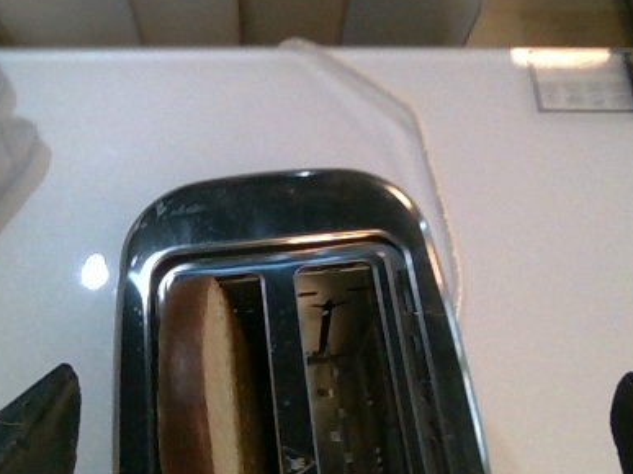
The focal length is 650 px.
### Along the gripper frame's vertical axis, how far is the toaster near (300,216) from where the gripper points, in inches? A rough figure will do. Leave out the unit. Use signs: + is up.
-3

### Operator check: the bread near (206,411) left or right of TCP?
left

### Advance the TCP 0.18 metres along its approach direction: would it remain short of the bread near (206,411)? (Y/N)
N

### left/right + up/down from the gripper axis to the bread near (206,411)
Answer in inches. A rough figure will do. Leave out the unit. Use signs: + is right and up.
(-1, -3)

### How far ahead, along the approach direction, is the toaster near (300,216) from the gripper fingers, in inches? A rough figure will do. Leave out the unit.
8

